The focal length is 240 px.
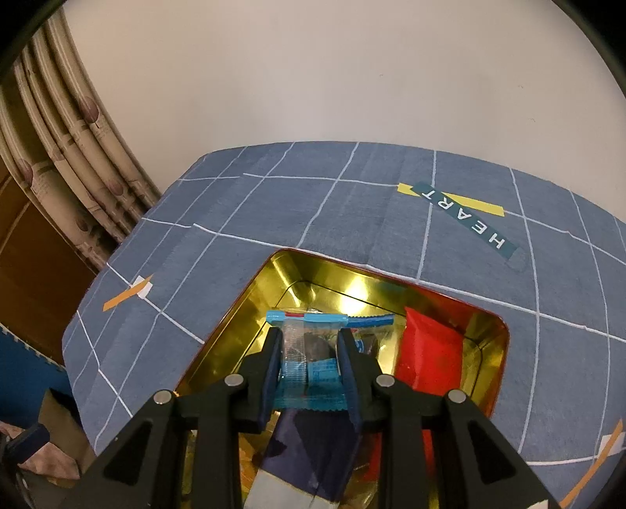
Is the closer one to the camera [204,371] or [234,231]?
[204,371]

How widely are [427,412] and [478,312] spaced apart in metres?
0.087

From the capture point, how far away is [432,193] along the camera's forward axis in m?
0.248

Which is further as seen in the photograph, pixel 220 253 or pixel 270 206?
pixel 270 206

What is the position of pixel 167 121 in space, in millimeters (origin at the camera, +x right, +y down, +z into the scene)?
(-391, -413, 487)

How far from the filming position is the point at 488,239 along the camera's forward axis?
193mm

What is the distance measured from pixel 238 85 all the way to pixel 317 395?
19.47 inches

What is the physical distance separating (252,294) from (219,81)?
44.9 cm

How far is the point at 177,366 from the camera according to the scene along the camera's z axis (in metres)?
0.200

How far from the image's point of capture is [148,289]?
10.52 inches

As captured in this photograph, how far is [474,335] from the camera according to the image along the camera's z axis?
5.29 inches

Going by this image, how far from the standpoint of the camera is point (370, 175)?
11.52 inches

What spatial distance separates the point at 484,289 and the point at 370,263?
0.110 meters

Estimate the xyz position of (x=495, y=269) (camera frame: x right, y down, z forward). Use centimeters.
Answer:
(17.4, -0.2, 17.4)

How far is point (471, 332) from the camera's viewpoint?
133 mm

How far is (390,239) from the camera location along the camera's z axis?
225 millimetres

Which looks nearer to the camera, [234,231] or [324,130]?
[234,231]
